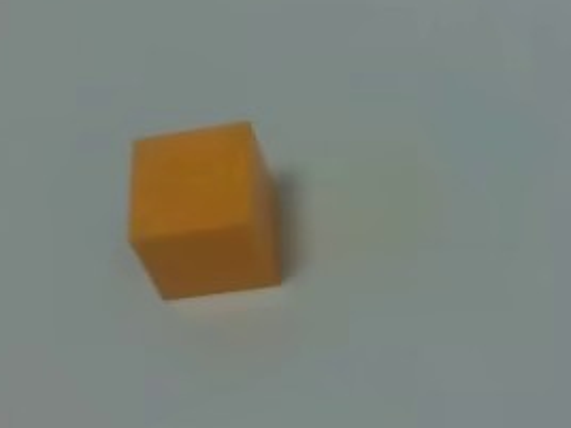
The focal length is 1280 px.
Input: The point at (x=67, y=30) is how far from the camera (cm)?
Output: 51.9
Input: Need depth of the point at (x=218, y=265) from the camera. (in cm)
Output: 41.7
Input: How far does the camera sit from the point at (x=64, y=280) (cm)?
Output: 44.8
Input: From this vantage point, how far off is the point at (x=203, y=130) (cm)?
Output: 42.3
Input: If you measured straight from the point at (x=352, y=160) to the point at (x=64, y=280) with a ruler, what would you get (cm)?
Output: 10.9
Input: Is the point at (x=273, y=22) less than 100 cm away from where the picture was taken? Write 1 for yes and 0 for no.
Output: 1
